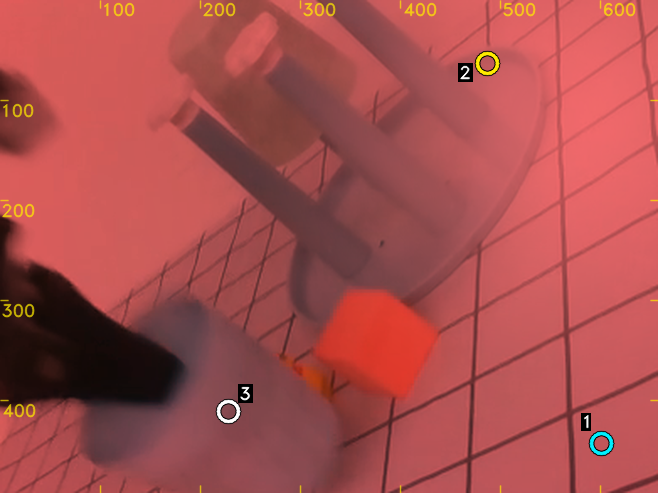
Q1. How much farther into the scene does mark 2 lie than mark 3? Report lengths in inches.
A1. 7.1in behind.

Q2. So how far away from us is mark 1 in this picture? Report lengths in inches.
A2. 12.9in from the camera.

